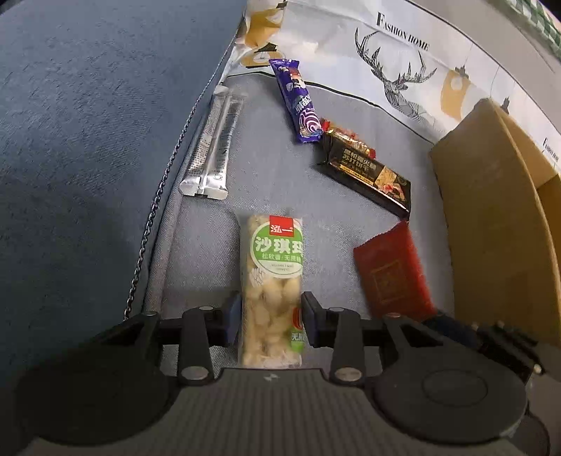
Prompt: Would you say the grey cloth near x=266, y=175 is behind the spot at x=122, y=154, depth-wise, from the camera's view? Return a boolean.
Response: true

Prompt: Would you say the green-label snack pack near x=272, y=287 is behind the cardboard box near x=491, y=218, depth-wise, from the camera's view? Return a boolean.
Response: false

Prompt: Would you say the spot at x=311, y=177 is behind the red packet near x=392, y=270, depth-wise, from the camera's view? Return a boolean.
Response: true

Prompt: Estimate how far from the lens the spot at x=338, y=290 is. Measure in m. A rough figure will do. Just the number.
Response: 0.20

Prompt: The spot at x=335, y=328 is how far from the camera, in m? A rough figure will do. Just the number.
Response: 0.10

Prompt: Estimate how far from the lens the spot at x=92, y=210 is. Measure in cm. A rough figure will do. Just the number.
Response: 8

